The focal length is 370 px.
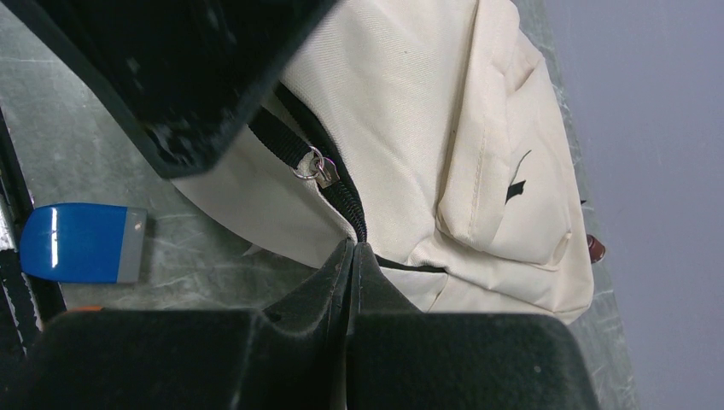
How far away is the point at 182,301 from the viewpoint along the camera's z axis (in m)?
0.24

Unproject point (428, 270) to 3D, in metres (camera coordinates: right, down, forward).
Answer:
(0.037, 0.041, 0.230)

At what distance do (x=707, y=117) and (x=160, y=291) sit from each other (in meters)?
0.68

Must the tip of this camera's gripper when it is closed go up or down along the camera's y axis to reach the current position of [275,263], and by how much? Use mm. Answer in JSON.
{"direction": "down", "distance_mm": 27}

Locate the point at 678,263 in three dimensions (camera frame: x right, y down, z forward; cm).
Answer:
(48.3, 9.4, 57.2)

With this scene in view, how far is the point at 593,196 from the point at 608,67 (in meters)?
0.21

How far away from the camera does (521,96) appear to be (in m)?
0.31

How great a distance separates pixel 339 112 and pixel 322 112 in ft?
0.10

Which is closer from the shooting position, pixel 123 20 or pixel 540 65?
pixel 123 20

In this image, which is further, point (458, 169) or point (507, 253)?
point (507, 253)

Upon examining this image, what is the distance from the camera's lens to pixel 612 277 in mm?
648

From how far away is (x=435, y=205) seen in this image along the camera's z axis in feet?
0.77

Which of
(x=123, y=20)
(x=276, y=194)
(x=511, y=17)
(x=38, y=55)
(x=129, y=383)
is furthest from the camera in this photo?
(x=511, y=17)

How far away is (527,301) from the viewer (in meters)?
0.31

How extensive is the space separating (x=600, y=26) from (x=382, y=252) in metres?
0.60

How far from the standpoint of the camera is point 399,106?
0.20 meters

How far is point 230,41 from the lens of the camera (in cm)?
6.7

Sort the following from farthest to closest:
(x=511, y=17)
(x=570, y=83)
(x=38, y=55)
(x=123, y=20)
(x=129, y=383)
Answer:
(x=570, y=83) → (x=511, y=17) → (x=38, y=55) → (x=123, y=20) → (x=129, y=383)

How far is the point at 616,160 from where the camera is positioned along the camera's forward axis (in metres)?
0.60

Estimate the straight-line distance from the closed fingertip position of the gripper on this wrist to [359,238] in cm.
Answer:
0.5

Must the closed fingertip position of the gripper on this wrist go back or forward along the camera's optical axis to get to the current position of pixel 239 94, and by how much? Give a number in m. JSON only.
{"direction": "back", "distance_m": 0.074}

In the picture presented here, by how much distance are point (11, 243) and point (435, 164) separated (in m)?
0.24

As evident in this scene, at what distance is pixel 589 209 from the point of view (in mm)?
631

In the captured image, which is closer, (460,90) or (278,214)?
(278,214)

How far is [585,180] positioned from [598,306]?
0.21 m

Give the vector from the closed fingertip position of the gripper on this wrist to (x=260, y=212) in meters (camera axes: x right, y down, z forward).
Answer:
(-0.044, -0.015, 0.023)

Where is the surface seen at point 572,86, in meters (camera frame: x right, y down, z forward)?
(0.347, -0.199, 0.627)
